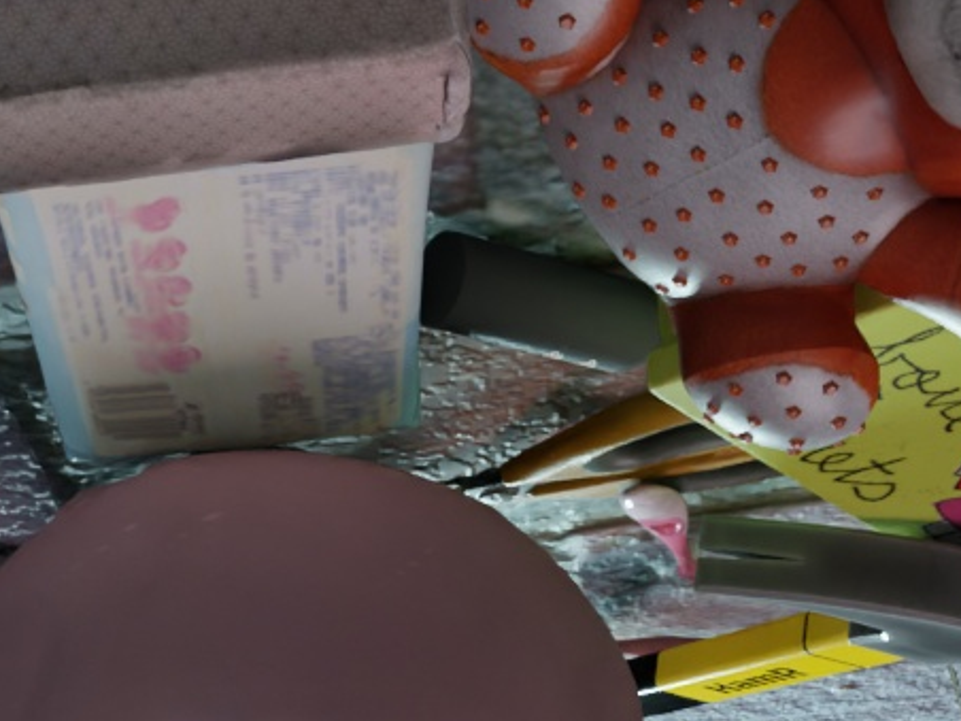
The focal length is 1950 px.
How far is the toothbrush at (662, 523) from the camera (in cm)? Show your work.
Opposite edges: (624, 490), (696, 574)
True size across the line of sight ≈ 4.3 cm
Apparent size = sqrt((696 - 624)^2 + (574 - 490)^2) = 111 px
Distance = focal length * true size / apparent size = 1950 * 4.3 / 111 = 75.5 cm
